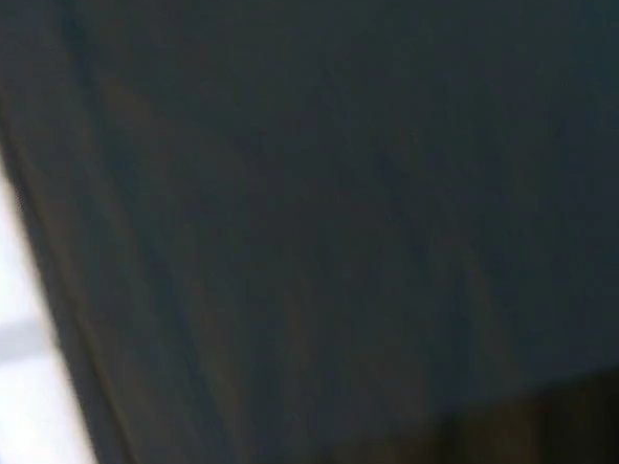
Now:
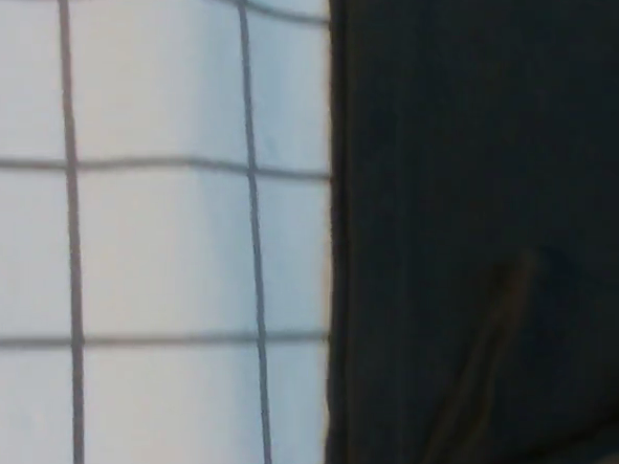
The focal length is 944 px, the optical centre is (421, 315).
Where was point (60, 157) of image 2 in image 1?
out of view
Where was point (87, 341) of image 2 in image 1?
out of view
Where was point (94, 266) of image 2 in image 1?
out of view
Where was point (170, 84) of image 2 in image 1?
out of view
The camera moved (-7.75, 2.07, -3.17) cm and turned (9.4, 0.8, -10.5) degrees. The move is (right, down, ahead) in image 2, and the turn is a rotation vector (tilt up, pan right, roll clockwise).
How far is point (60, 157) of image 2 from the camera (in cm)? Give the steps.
In image 1: out of view, so can't triangulate
Estimated depth ≈ 22.4 cm
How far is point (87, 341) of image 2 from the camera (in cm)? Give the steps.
In image 1: out of view, so can't triangulate
Estimated depth ≈ 22.3 cm
